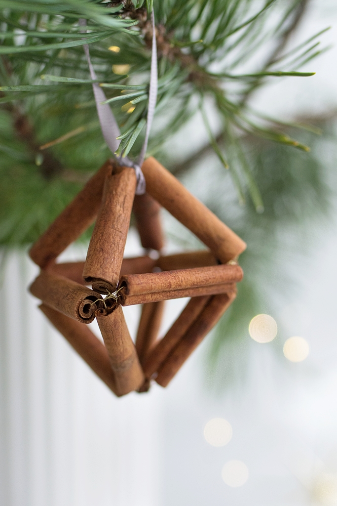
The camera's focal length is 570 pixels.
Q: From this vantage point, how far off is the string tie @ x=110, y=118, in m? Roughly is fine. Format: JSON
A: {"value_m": 0.31}
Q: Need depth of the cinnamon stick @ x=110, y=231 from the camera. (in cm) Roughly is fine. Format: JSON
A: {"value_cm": 28}
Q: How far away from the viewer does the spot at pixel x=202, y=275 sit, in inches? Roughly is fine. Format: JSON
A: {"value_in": 12}
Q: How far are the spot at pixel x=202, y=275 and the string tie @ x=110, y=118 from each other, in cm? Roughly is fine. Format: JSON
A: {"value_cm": 10}
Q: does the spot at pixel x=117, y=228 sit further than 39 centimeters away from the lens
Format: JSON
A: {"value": false}
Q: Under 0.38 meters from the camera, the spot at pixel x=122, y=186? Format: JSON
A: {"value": true}
